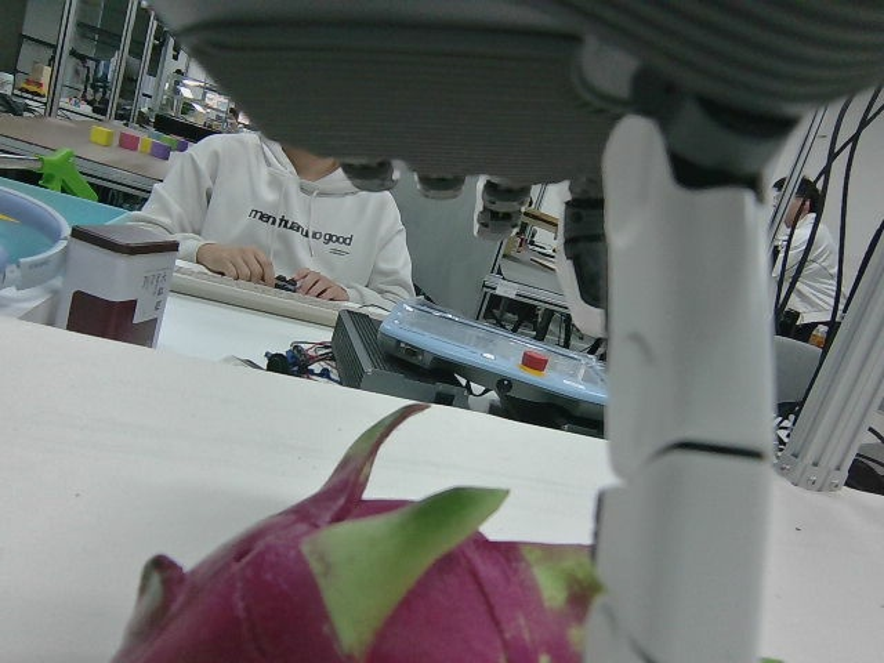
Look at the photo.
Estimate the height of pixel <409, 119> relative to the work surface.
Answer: Relative to the work surface, the height of pixel <409, 119> is 195 mm.
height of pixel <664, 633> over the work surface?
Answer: Measured up from the work surface, pixel <664, 633> is at 152 mm.
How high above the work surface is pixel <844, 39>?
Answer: Pixel <844, 39> is 214 mm above the work surface.
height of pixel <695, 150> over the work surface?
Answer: Relative to the work surface, the height of pixel <695, 150> is 200 mm.
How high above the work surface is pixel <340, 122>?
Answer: Measured up from the work surface, pixel <340, 122> is at 192 mm.
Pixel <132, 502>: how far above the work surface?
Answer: Relative to the work surface, the height of pixel <132, 502> is 0 mm.
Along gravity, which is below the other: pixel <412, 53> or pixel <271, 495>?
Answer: Of pixel <412, 53> and pixel <271, 495>, pixel <271, 495> is lower.
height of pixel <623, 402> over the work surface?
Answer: Relative to the work surface, the height of pixel <623, 402> is 171 mm.
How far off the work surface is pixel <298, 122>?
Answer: Relative to the work surface, the height of pixel <298, 122> is 190 mm.
